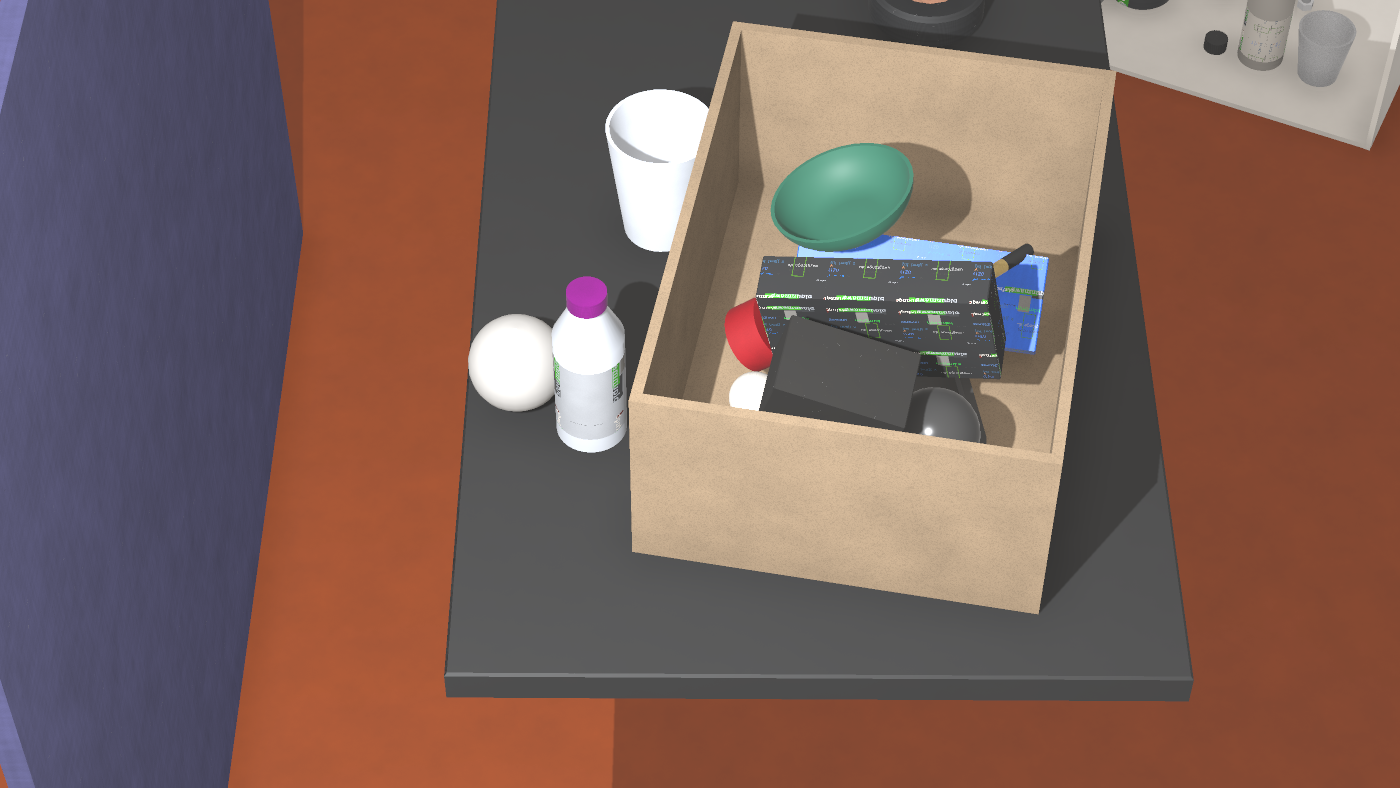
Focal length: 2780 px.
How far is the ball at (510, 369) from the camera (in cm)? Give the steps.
Real size ~ 7.2 cm
Edge pixels: (508, 315), (513, 410)
Size in the image = sqrt((513 - 508)**2 + (410 - 315)**2) = 95 px
Distance from the camera = focal length * real size / size in the image = 2780 * 7.2 / 95 = 210.7 cm
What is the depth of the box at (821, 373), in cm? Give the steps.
Real size ~ 10.3 cm
Edge pixels: (771, 361), (911, 396)
Size in the image = sqrt((911 - 771)**2 + (396 - 361)**2) = 144 px
Distance from the camera = focal length * real size / size in the image = 2780 * 10.3 / 144 = 198.8 cm
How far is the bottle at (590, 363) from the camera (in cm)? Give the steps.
Real size ~ 5.3 cm
Edge pixels: (553, 365), (625, 363)
Size in the image = sqrt((625 - 553)**2 + (365 - 363)**2) = 72 px
Distance from the camera = focal length * real size / size in the image = 2780 * 5.3 / 72 = 204.6 cm
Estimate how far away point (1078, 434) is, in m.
2.122
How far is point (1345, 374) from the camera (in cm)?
330.1
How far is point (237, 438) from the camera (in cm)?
296.5
